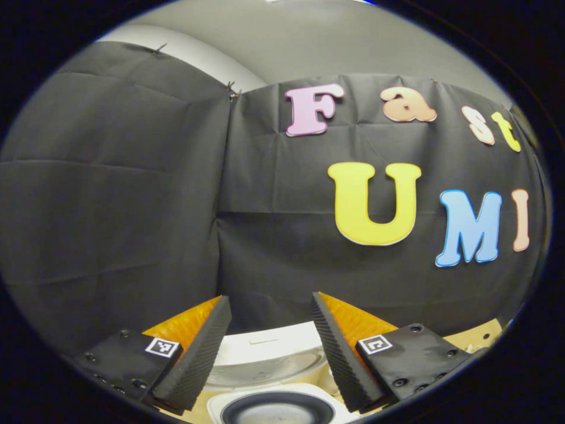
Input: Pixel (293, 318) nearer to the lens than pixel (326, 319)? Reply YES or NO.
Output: NO.
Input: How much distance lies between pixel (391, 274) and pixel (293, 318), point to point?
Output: They're about 438 millimeters apart.
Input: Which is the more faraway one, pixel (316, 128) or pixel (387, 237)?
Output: Pixel (316, 128) lies farther out.
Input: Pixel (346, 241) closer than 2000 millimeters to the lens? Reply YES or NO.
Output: YES.
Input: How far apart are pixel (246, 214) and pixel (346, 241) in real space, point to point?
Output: Just about 426 millimeters.
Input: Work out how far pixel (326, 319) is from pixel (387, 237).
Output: Around 568 millimeters.
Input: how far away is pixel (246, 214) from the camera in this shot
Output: 787 millimeters or so.
